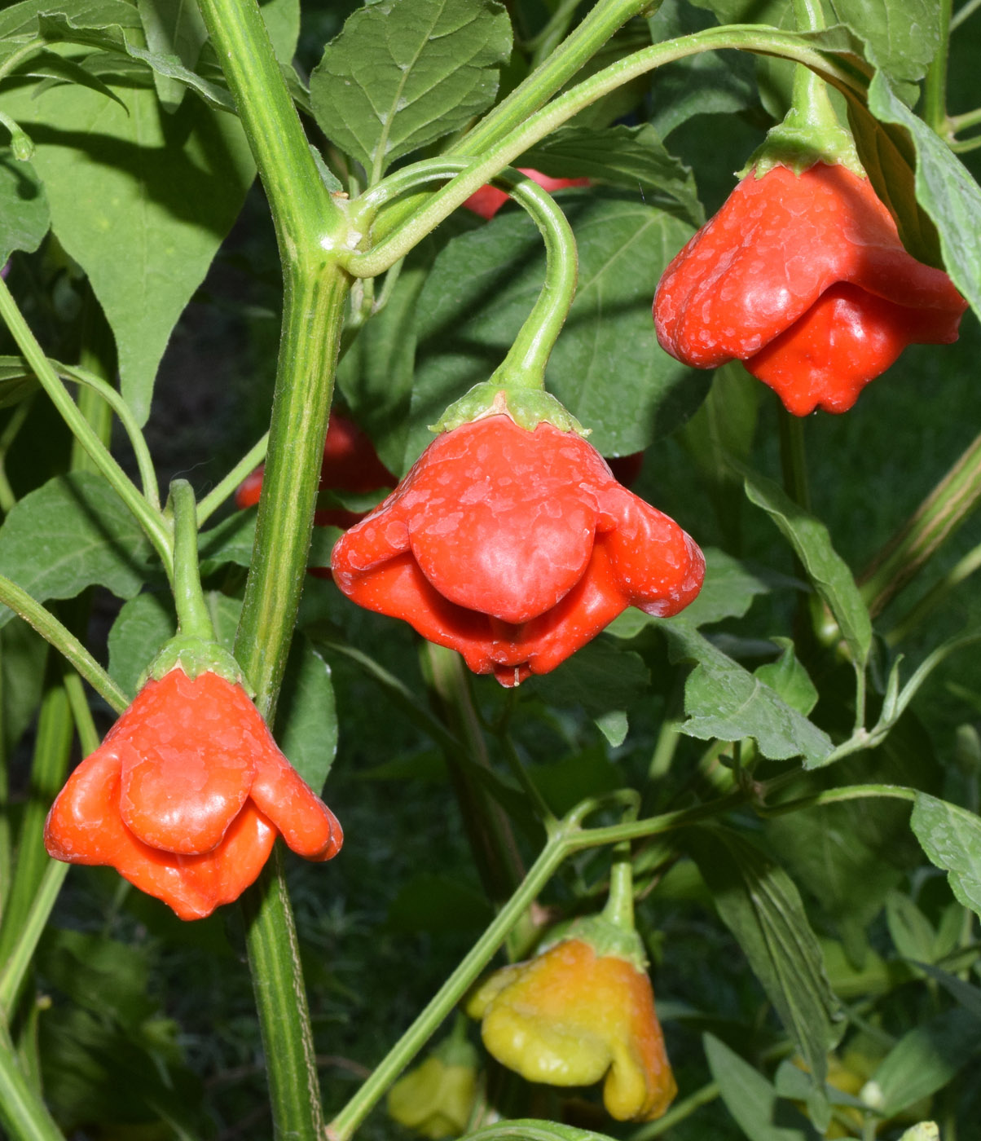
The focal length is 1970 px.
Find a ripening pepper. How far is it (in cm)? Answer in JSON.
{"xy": [516, 550], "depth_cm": 24.2}
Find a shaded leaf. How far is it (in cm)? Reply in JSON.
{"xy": [773, 939], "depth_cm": 36.3}
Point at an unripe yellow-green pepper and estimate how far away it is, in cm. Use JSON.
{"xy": [579, 1026], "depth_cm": 36.0}
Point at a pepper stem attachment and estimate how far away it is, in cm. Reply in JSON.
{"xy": [542, 319], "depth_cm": 26.2}
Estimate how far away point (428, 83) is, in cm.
28.1
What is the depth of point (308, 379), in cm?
25.9
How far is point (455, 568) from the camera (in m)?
0.24
